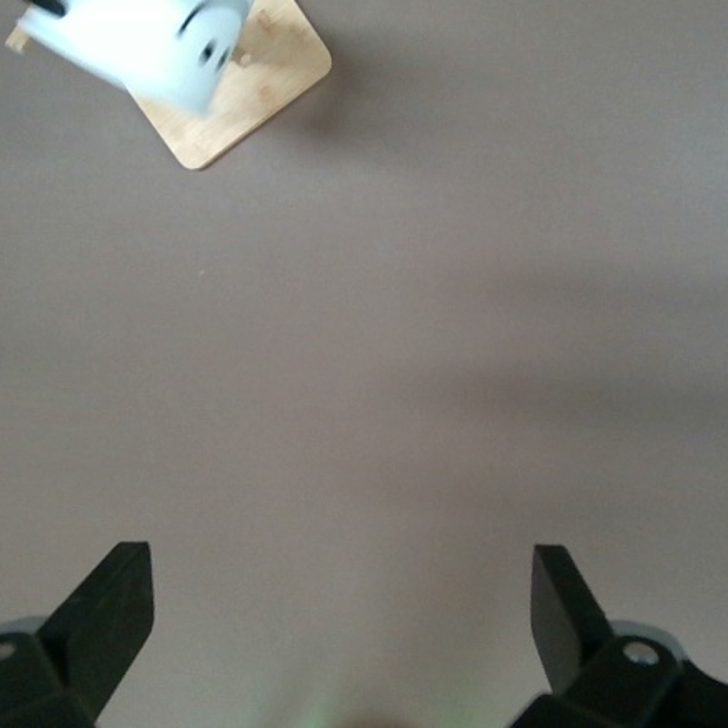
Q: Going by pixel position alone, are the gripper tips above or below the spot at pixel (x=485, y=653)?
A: Above
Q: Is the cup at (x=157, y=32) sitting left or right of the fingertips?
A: Left
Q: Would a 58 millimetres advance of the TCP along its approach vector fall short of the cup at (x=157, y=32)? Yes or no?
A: Yes
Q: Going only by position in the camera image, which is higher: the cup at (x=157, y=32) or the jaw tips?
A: The cup at (x=157, y=32)
